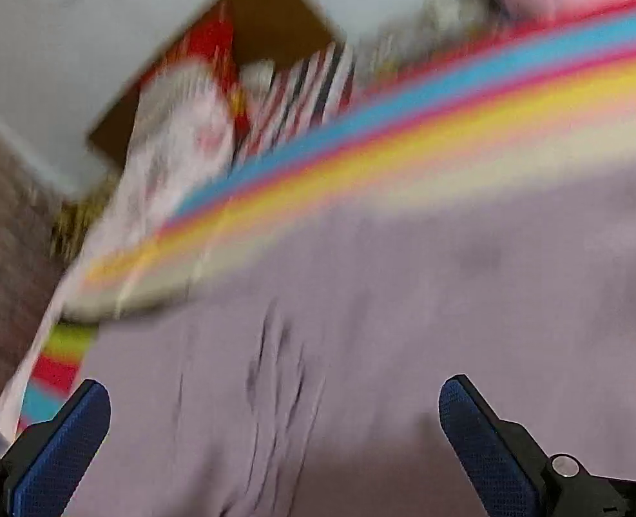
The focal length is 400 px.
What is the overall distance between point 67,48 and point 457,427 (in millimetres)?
2241

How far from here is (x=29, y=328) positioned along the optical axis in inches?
71.37

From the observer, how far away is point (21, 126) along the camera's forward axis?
1.952 metres

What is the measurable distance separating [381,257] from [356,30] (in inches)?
56.92

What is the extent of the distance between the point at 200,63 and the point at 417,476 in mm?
1409

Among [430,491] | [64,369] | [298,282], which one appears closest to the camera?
[430,491]

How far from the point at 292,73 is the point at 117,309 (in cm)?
124.0

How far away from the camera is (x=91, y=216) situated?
191.8 centimetres

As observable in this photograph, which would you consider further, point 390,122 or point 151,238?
point 151,238

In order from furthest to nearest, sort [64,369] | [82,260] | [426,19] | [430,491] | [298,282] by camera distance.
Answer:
[82,260], [426,19], [64,369], [298,282], [430,491]

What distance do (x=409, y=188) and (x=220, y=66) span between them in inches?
50.13

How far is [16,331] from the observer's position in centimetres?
174.1

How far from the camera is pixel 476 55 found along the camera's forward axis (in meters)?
0.356

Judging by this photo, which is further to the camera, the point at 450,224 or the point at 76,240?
the point at 76,240

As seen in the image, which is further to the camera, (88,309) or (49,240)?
(49,240)

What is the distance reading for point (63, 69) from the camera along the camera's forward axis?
1.631m

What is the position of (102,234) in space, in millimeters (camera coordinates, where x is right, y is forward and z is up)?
(-851, 1417, 100)

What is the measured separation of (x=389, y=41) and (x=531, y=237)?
1.204 meters

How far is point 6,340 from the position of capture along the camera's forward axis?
1.675 m

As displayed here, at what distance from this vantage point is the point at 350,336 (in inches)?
8.53

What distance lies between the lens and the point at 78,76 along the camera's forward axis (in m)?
1.664

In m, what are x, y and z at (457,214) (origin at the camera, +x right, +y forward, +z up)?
(0.080, 0.219, 0.026)

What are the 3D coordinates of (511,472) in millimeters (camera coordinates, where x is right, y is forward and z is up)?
(43, 70, -45)
